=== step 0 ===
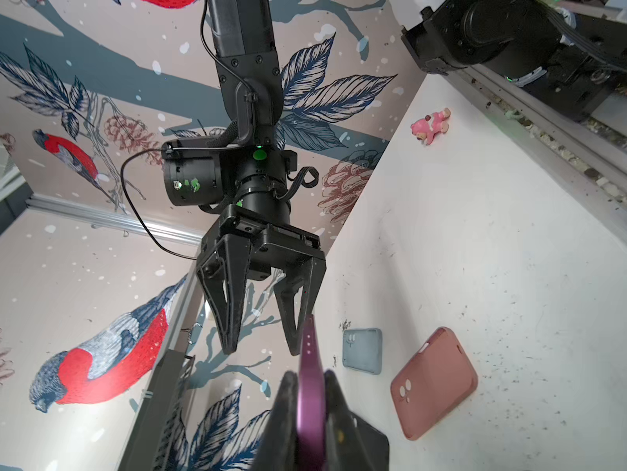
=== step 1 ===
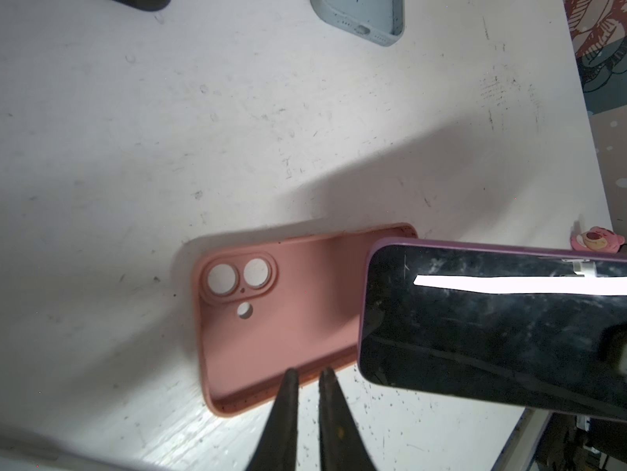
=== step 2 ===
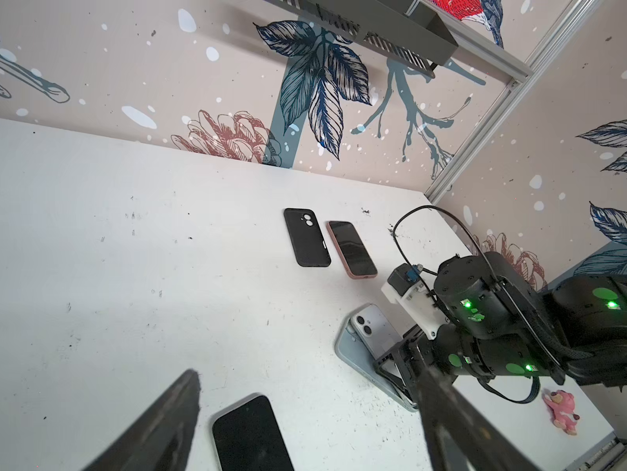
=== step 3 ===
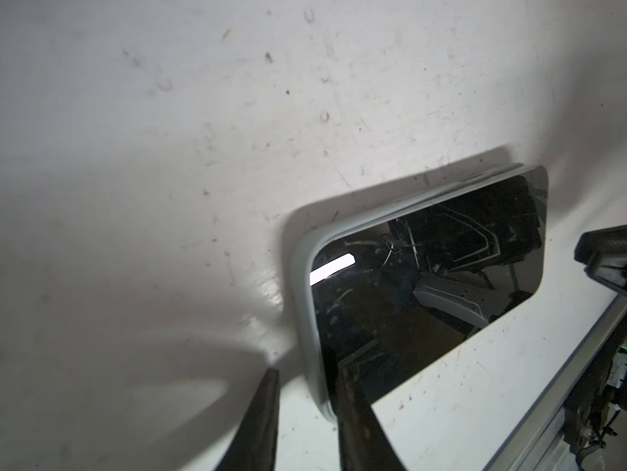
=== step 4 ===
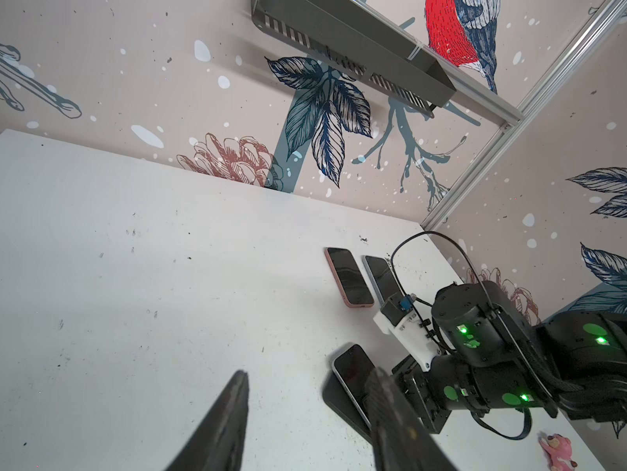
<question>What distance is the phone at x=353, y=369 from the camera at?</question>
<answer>The range from the camera to the phone at x=353, y=369 is 17.4 in.</answer>
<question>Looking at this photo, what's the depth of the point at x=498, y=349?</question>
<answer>Measured from the camera, the point at x=498, y=349 is 10.4 in away.</answer>
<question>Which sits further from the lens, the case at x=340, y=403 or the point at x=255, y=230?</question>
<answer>Of the point at x=255, y=230 and the case at x=340, y=403, the one sitting further away is the point at x=255, y=230.</answer>
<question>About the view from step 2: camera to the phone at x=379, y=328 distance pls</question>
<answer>The phone at x=379, y=328 is at a depth of 18.9 in.</answer>
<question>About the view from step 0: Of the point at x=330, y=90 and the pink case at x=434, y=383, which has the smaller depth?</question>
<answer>Of the point at x=330, y=90 and the pink case at x=434, y=383, the shallower in depth is the pink case at x=434, y=383.</answer>
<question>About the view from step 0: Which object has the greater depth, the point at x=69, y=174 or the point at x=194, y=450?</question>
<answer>Checking the point at x=69, y=174 against the point at x=194, y=450, the farther from the camera turns out to be the point at x=69, y=174.</answer>
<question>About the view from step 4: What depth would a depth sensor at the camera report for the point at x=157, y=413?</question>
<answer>The picture puts the point at x=157, y=413 at a depth of 11.6 in.</answer>
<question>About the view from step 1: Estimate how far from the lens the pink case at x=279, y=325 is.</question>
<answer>The camera is separated from the pink case at x=279, y=325 by 5.7 in.</answer>
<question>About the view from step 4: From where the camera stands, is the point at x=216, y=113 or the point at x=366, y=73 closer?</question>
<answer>Checking the point at x=216, y=113 against the point at x=366, y=73, the one with less depth is the point at x=366, y=73.</answer>
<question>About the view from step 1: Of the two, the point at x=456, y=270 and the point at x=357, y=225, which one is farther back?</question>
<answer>Of the point at x=456, y=270 and the point at x=357, y=225, the one farther from the camera is the point at x=357, y=225.</answer>
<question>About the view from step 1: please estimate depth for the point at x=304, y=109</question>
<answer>Judging by eye, the point at x=304, y=109 is 6.1 in from the camera.</answer>
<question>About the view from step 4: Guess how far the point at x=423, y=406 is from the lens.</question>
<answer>Measured from the camera, the point at x=423, y=406 is 12.6 in away.</answer>
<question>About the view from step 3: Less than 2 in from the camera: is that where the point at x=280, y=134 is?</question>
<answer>No.</answer>
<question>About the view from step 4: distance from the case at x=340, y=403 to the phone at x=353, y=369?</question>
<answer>In the real scene, the case at x=340, y=403 and the phone at x=353, y=369 are separated by 2.4 in, point to point.</answer>
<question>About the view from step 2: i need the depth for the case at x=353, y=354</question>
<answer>Relative to the camera, the case at x=353, y=354 sits at a depth of 16.8 in.</answer>
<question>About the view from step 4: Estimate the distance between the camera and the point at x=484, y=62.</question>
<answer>The point at x=484, y=62 is at a depth of 26.3 in.</answer>
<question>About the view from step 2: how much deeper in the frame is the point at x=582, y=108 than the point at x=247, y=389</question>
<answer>The offset in depth of the point at x=582, y=108 relative to the point at x=247, y=389 is 11.9 in.</answer>
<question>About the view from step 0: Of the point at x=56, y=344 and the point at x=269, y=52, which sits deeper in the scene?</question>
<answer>Of the point at x=56, y=344 and the point at x=269, y=52, the one with the larger depth is the point at x=56, y=344.</answer>
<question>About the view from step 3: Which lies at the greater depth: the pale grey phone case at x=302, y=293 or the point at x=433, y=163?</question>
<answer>Out of the pale grey phone case at x=302, y=293 and the point at x=433, y=163, the one further from the camera is the point at x=433, y=163.</answer>
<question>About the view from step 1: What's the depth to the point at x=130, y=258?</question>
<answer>The point at x=130, y=258 appears at a camera distance of 4.4 in.</answer>
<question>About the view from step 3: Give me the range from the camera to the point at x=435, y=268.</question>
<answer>The depth of the point at x=435, y=268 is 4.5 in.</answer>
